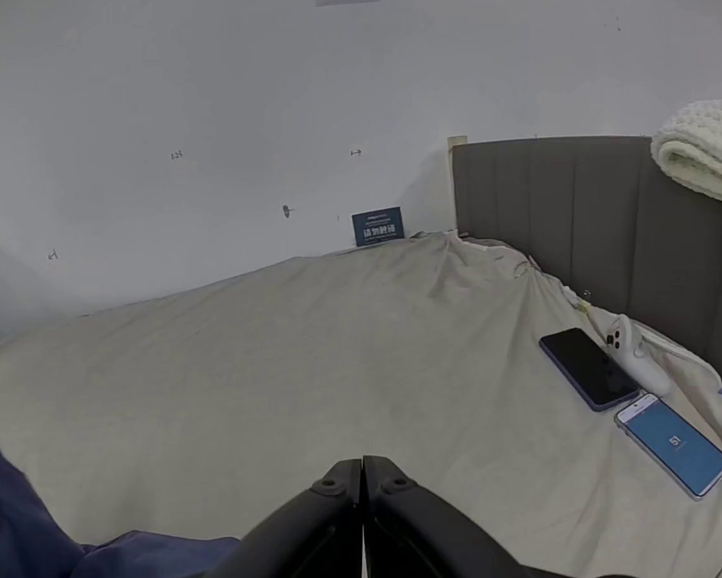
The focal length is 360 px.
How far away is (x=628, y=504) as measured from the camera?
0.765 ft

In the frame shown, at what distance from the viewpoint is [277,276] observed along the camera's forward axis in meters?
1.075

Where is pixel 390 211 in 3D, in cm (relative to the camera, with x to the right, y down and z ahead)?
(10.6, -27.6, 125.9)

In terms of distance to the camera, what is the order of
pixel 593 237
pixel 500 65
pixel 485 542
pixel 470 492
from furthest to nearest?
1. pixel 500 65
2. pixel 593 237
3. pixel 470 492
4. pixel 485 542

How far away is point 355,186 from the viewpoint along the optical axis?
1212 millimetres

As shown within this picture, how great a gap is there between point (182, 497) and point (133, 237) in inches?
42.89

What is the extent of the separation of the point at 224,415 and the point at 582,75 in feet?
5.739

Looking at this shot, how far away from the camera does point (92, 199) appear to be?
3.448 feet

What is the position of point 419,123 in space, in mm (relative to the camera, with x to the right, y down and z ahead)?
(204, -585, 1172)

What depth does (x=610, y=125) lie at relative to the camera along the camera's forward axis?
1.267 meters

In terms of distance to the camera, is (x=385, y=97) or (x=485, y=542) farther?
(x=385, y=97)

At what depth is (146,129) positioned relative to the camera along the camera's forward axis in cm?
102.0

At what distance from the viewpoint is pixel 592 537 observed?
22.0 cm

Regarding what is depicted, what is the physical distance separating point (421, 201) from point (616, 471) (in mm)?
1112

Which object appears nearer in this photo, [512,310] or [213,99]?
[512,310]

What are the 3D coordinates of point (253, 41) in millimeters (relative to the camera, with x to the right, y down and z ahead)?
(-364, -833, 991)

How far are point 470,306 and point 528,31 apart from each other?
1252 mm

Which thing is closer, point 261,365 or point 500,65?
point 261,365

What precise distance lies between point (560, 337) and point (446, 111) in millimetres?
988

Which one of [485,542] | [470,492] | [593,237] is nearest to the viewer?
[485,542]

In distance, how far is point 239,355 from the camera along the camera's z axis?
2.065 ft

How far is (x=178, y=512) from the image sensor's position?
1.041ft

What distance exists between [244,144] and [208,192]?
0.206 m
